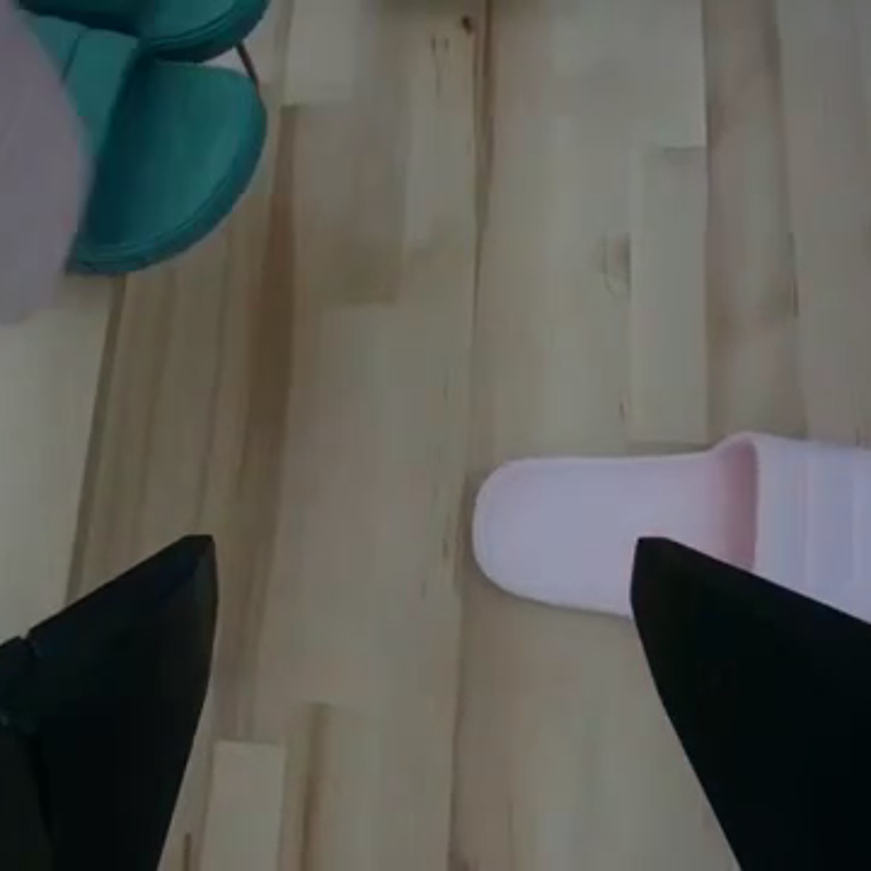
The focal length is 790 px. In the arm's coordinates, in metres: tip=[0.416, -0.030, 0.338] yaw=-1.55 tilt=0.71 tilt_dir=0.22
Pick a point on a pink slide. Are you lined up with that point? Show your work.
Pink slide: pixel (862, 523)
Going straight down, the gripper lands at: (484, 689)
Offset right in the image ≈ 0.181 m
Offset up in the image ≈ 0.069 m
Image right, in the arm's axes = (cos(yaw), sin(yaw)) = (cos(-1.55), sin(-1.55)) = (0.021, -1.000)
Image up, in the arm's axes = (-sin(yaw), cos(yaw)) = (1.000, 0.021)
Move = offset right * image right + offset up * image up = 0.181 * (0.021, -1.000) + 0.069 * (1.000, 0.021) = (0.073, -0.180) m
New position = tip + move = (0.416, -0.030) + (0.073, -0.180) = (0.489, -0.210) m
Length of the move = sqrt(0.073^2 + (-0.180)^2) = 0.194 m
Lined up (within 0.02 m)? 0.194 >= 0.02, so no
